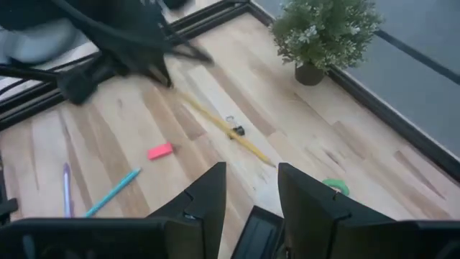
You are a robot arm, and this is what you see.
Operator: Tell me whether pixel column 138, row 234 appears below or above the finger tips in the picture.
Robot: below
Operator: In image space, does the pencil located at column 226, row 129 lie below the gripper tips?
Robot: no
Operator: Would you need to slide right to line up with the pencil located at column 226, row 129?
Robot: no
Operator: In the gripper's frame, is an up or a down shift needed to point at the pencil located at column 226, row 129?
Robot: down
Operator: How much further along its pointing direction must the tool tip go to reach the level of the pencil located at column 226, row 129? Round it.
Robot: 15 inches
